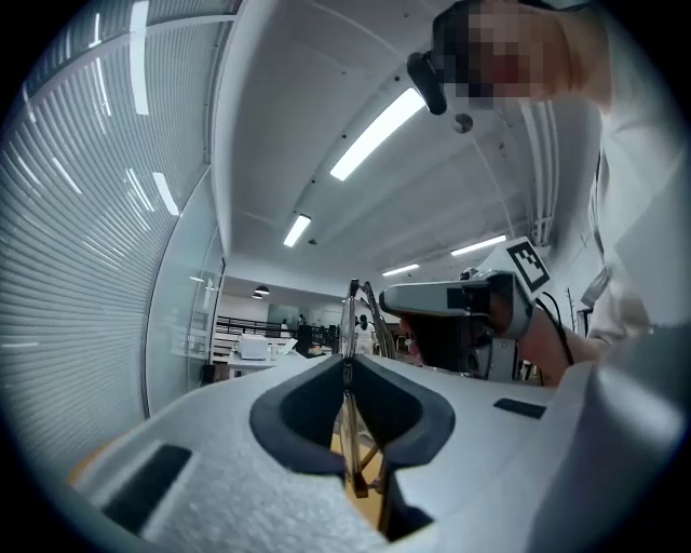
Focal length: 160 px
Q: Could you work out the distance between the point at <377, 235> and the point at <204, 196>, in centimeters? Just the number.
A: 399.6
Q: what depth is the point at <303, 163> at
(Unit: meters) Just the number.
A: 2.340
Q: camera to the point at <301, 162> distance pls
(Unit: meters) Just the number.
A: 2.315
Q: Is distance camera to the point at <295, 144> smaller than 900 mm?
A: No
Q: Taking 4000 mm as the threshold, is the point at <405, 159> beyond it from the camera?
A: No
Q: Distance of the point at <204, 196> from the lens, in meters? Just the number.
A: 1.125
